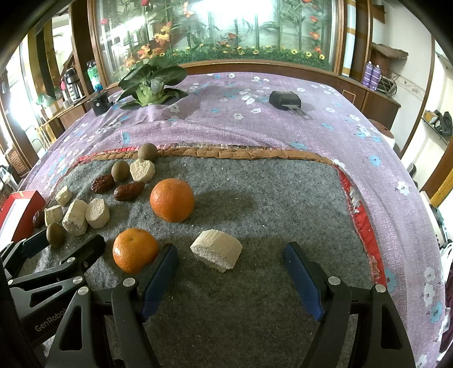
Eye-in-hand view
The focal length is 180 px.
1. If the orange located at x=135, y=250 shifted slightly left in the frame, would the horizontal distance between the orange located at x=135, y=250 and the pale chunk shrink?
no
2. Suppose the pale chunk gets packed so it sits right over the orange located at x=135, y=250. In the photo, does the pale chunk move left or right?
left
